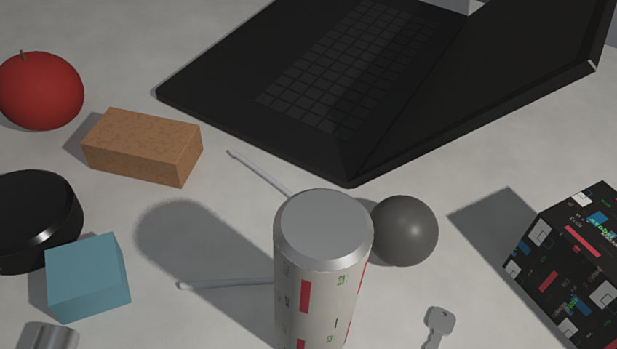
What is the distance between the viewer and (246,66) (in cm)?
53.3

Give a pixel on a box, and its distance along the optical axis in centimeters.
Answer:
[143, 147], 41.0 centimeters

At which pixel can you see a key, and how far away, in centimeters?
(439, 326), 34.6 centimeters

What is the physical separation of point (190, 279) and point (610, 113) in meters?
0.484

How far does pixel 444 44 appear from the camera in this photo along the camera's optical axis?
0.583 meters

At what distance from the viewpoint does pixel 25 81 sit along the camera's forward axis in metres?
0.414

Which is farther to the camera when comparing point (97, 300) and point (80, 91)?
point (80, 91)

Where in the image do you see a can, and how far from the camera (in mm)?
(318, 267), 228 mm

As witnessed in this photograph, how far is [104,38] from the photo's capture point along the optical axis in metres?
0.576

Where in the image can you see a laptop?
(383, 76)

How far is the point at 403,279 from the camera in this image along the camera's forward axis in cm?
37.4

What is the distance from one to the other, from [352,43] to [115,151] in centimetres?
31.2

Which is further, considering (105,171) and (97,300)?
(105,171)

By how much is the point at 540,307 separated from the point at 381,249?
13.3cm

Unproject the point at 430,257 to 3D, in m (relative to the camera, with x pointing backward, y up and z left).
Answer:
(-0.390, -0.069, -0.101)

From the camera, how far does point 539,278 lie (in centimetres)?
35.3

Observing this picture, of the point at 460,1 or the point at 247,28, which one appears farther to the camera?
the point at 460,1

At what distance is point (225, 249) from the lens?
38.5 cm

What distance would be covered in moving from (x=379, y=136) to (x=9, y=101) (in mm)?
340

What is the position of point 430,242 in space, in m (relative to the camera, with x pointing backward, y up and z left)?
(-0.350, -0.051, -0.091)

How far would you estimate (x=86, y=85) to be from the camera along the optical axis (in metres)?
0.516
